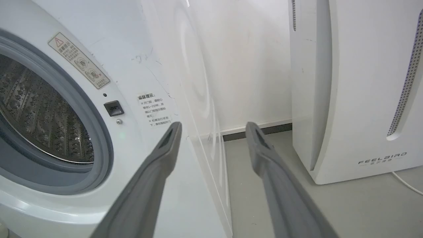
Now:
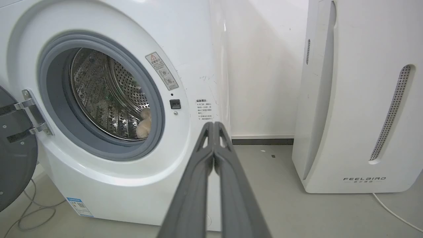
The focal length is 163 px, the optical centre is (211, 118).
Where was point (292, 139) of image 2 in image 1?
[290, 124]
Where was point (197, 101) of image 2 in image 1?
[139, 98]
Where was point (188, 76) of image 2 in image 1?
[113, 61]
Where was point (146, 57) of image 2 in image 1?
[49, 43]
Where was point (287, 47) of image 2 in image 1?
[267, 18]
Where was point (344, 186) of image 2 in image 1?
[360, 170]
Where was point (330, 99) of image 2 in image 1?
[332, 67]
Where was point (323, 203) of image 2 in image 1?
[338, 195]
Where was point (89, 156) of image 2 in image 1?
[37, 193]
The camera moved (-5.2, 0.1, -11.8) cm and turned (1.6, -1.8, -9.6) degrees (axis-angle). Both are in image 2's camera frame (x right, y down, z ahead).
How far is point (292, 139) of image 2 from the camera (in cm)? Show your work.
In image 1: (290, 124)
Lens distortion: small
Corrected for the turn = (290, 124) rotated by (-1.6, 1.8, 9.6) degrees = (294, 142)
Disparity in y = 142 − 139 = 3 px, too small to triangulate
Estimated depth ≈ 91.1 cm
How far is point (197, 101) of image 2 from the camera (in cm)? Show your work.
In image 1: (139, 98)
Lens distortion: small
Corrected for the turn = (139, 98) rotated by (-1.6, 1.8, 9.6) degrees = (149, 92)
Disparity in x = 149 − 197 = -48 px
Pixels from centre = 149 − 211 = -62 px
Depth = (focal length × move right − pixels from centre × move ahead) / disparity = (163 × (-5.2) − (-62) × (-11.8)) / (-48) = (-847.6 − 731.6) / (-48) = -1579.2 / (-48) = 32.9 cm
